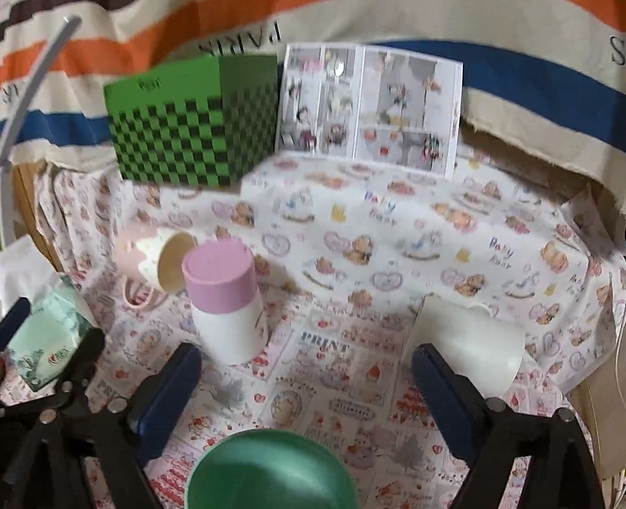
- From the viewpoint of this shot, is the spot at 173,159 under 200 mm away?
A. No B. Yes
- A
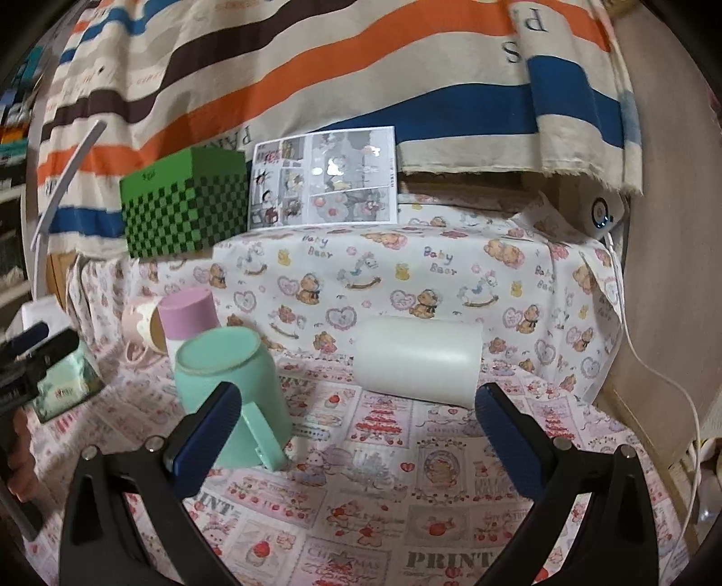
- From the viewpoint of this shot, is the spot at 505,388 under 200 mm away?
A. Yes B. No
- B
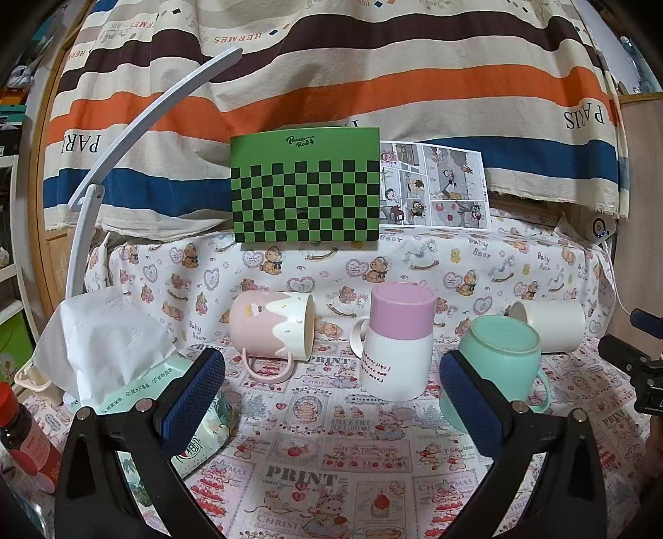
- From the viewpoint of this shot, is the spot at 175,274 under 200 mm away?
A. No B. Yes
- A
